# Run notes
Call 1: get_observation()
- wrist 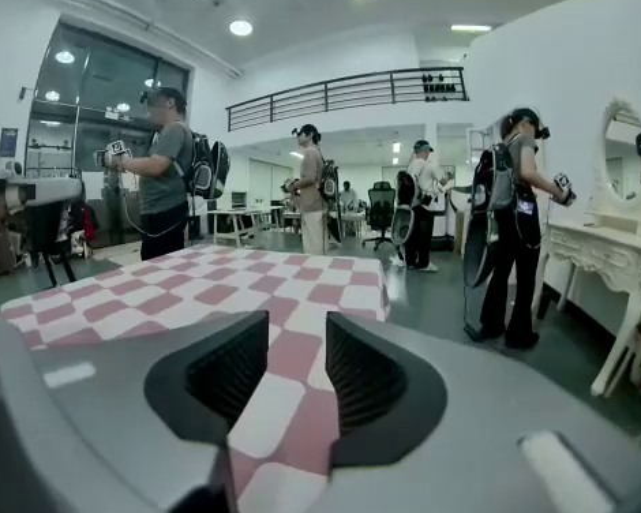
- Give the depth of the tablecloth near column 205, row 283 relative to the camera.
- 0.45 m, roughly.
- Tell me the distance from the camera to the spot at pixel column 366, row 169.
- That's 7.88 m.
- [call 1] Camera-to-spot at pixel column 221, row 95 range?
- Estimated at 4.31 m.
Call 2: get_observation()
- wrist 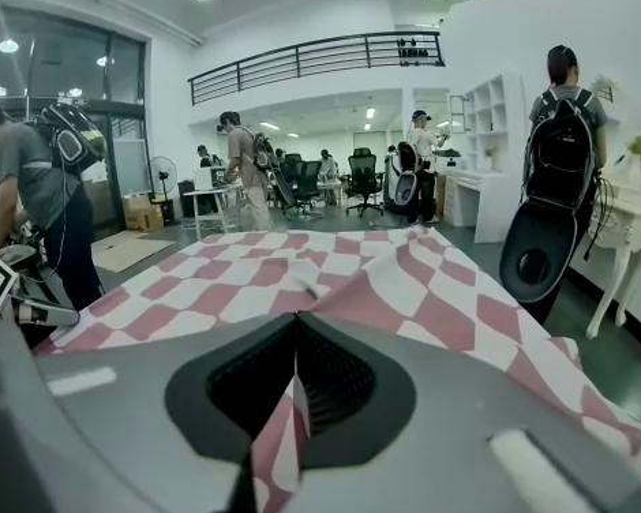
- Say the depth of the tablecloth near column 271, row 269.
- Maybe 0.43 m.
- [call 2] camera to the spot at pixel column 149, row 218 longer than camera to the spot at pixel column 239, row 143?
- Yes
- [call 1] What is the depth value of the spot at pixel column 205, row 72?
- 3.61 m.
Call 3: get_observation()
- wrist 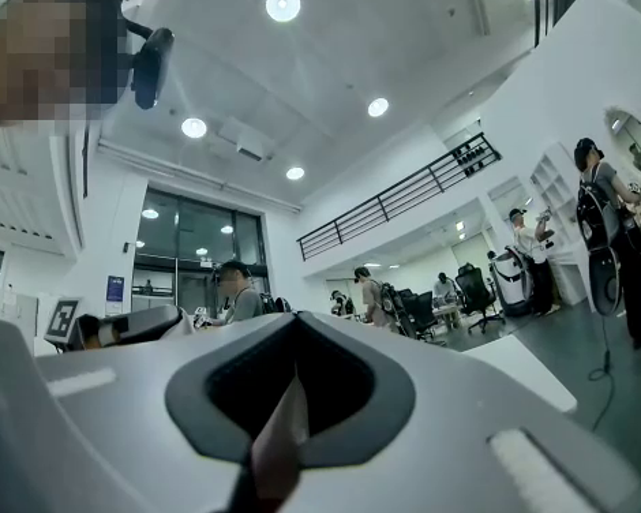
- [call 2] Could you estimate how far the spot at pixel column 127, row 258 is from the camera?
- 2.10 m or so.
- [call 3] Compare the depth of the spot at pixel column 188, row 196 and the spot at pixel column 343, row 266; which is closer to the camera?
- Closer: the spot at pixel column 188, row 196
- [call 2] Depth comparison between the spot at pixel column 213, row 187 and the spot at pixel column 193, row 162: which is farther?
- The spot at pixel column 193, row 162 sits farther back.
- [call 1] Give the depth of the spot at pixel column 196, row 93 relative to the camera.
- I'd estimate 3.67 m.
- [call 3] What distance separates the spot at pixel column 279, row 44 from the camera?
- The depth is 2.80 m.
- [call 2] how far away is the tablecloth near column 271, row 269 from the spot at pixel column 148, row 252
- About 2.87 m, straight-line.
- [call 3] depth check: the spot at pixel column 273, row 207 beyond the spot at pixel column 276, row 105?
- Yes
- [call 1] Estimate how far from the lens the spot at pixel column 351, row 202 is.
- I'd estimate 4.46 m.
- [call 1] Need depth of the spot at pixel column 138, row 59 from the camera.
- It's 2.23 m away.
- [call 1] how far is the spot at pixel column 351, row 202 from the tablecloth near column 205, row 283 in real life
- roughly 4.31 m
